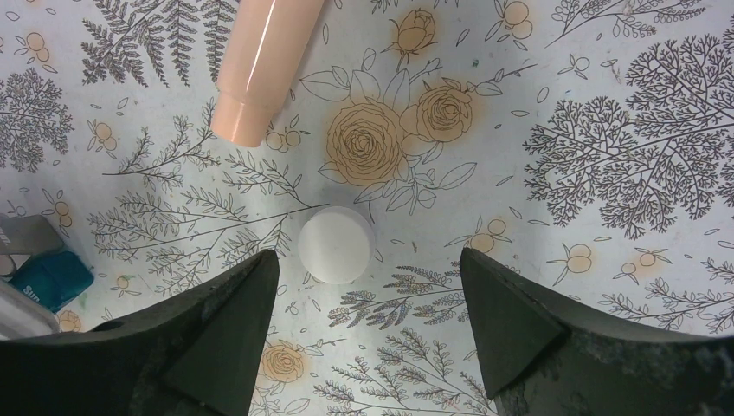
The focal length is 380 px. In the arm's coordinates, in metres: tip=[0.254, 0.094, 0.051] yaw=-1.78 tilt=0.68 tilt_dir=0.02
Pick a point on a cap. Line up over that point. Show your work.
Cap: at (241, 120)
Going straight down, the gripper lands at: (386, 227)
Offset right in the picture ≈ -0.064 m
Offset up in the picture ≈ 0.054 m
Picture right, in the arm's axes = (cos(yaw), sin(yaw)) = (cos(-1.78), sin(-1.78)) = (-0.208, -0.978)
Picture up, in the arm's axes = (-sin(yaw), cos(yaw)) = (0.978, -0.208)
Move = offset right × picture right + offset up × picture up = -0.064 × (-0.208, -0.978) + 0.054 × (0.978, -0.208) = (0.066, 0.051) m
Goal = tip + move = (0.254, 0.094) + (0.066, 0.051) = (0.320, 0.145) m
Distance to move = √(0.066² + 0.051²) = 0.083 m
Lined up before the move (within 0.02 m)? 0.083 ≥ 0.02, so no
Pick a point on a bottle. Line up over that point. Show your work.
Bottle: at (273, 22)
Going straight down, the gripper lands at: (386, 227)
Offset right in the picture ≈ -0.043 m
Offset up in the picture ≈ 0.094 m
Picture right, in the arm's axes = (cos(yaw), sin(yaw)) = (cos(-1.78), sin(-1.78)) = (-0.208, -0.978)
Picture up, in the arm's axes = (-sin(yaw), cos(yaw)) = (0.978, -0.208)
Move = offset right × picture right + offset up × picture up = -0.043 × (-0.208, -0.978) + 0.094 × (0.978, -0.208) = (0.101, 0.023) m
Goal = tip + move = (0.254, 0.094) + (0.101, 0.023) = (0.355, 0.117) m
Distance to move = √(0.101² + 0.023²) = 0.104 m
Lined up before the move (within 0.02 m)? 0.104 ≥ 0.02, so no
